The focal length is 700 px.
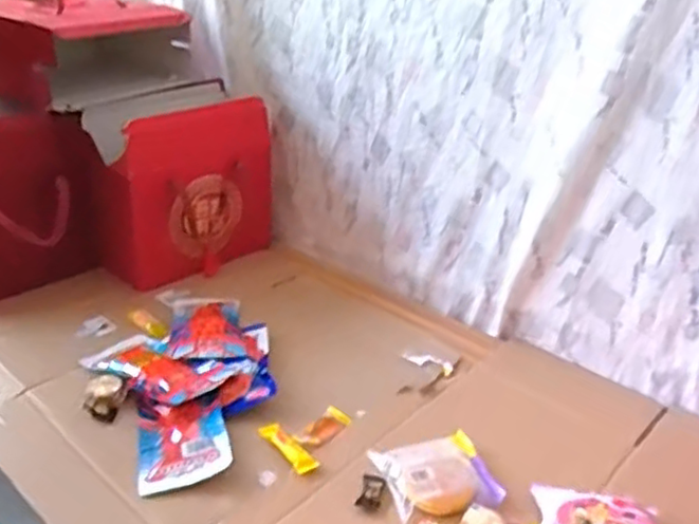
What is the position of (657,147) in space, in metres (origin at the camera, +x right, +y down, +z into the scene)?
(0.350, -0.131, 0.796)

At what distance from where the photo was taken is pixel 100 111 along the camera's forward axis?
100.2cm

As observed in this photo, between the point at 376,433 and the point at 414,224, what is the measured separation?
0.373 metres

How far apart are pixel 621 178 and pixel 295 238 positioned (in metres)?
0.562

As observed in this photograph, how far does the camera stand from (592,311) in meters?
0.903

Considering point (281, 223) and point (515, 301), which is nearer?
point (515, 301)

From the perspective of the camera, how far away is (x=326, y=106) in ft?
3.584

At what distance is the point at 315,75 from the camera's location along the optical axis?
1091 mm

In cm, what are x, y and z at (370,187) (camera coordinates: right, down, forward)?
(3.3, -11.6, 108.4)

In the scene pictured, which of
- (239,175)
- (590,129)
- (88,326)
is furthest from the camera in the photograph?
(239,175)

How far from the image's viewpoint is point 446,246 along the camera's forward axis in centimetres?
102.5

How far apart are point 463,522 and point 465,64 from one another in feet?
1.869

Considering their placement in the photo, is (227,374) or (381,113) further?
(381,113)

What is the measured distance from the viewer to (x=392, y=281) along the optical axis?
1.101 metres

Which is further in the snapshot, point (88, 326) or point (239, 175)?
point (239, 175)

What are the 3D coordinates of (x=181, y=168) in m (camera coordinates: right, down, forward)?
(-0.247, -0.137, 1.027)

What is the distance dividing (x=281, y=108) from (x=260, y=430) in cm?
58.1

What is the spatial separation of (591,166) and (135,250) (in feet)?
2.101

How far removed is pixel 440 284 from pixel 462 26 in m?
0.368

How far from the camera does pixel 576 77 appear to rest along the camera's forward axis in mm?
829

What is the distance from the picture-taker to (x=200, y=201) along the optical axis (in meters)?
1.053

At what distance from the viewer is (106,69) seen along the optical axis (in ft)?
3.467

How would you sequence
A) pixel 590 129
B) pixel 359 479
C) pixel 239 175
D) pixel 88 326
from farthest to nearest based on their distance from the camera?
pixel 239 175
pixel 88 326
pixel 590 129
pixel 359 479
